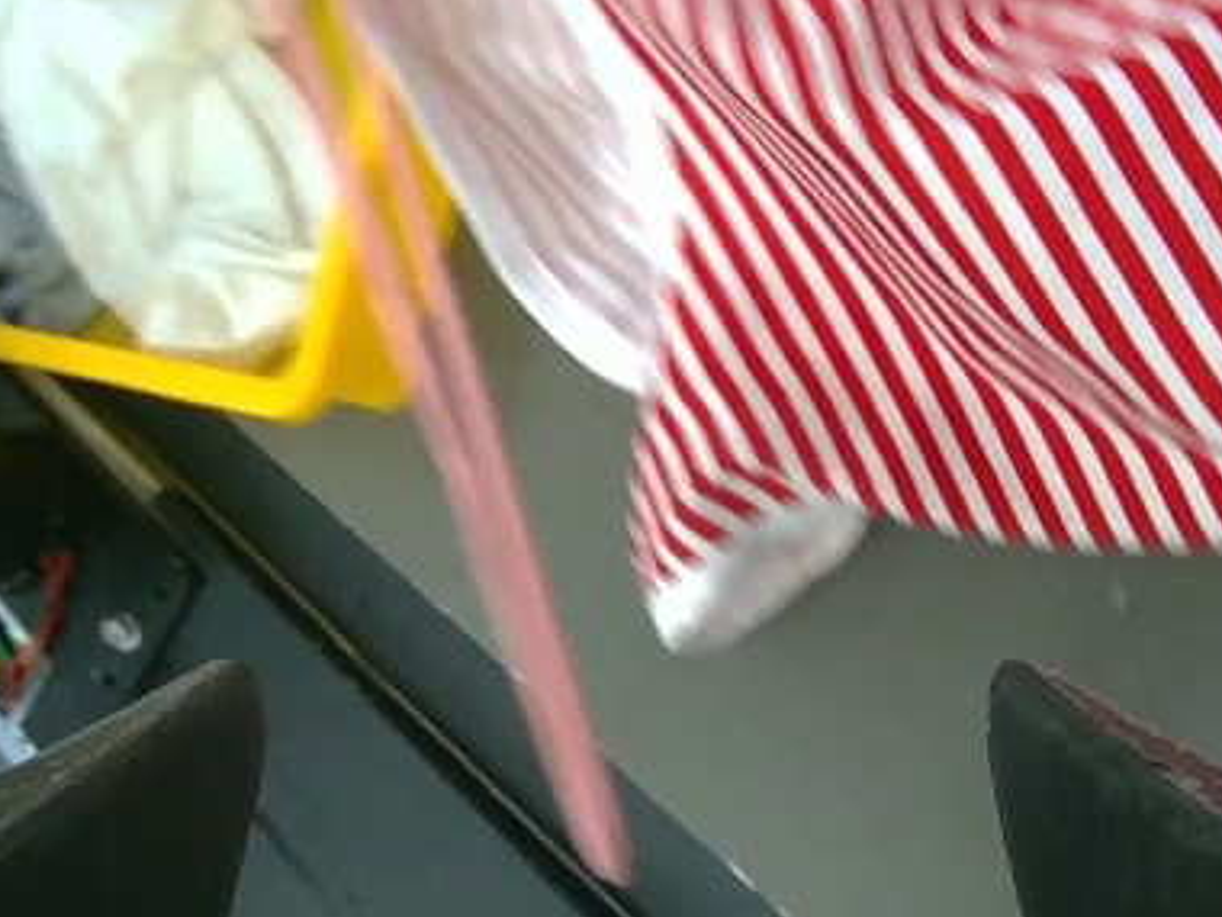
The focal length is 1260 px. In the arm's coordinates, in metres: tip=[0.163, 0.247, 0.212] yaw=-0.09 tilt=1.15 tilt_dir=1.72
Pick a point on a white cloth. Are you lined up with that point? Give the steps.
White cloth: pixel (110, 37)
Where the gripper would land if lowered straight down: (1004, 743)
Gap right in the picture ≈ -0.299 m
Gap up in the picture ≈ 0.260 m
Picture right, in the arm's axes = (cos(yaw), sin(yaw)) = (cos(-0.09), sin(-0.09)) = (0.996, -0.090)
Picture up, in the arm's axes = (-sin(yaw), cos(yaw)) = (0.090, 0.996)
Move = gap right * picture right + gap up * picture up = -0.299 * (0.996, -0.090) + 0.260 * (0.090, 0.996) = (-0.274, 0.286) m
New position = tip + move = (0.163, 0.247) + (-0.274, 0.286) = (-0.111, 0.533) m
Length of the move = sqrt((-0.274)^2 + 0.286^2) = 0.396 m
Lined up (within 0.02 m)? 0.396 >= 0.02, so no
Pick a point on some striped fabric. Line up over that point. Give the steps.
Striped fabric: pixel (1175, 120)
Where the gripper would land if lowered straight down: (1004, 743)
Gap right in the picture ≈ 0.060 m
Gap up in the picture ≈ 0.114 m
Picture right, in the arm's axes = (cos(yaw), sin(yaw)) = (cos(-0.09), sin(-0.09)) = (0.996, -0.090)
Picture up, in the arm's axes = (-sin(yaw), cos(yaw)) = (0.090, 0.996)
Move = gap right * picture right + gap up * picture up = 0.060 * (0.996, -0.090) + 0.114 * (0.090, 0.996) = (0.070, 0.108) m
New position = tip + move = (0.163, 0.247) + (0.070, 0.108) = (0.233, 0.355) m
Length of the move = sqrt(0.070^2 + 0.108^2) = 0.129 m
Lined up to begin with (within 0.02 m)? 0.129 >= 0.02, so no
